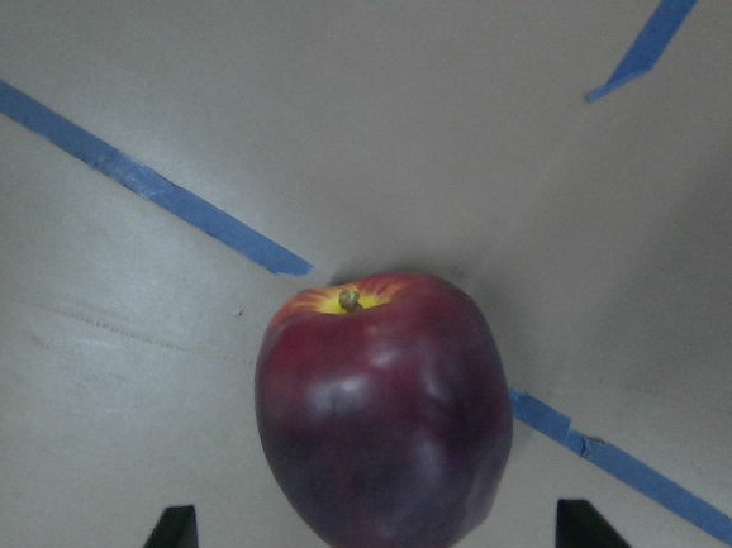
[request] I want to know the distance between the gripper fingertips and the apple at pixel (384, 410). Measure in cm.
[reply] 3.1 centimeters.
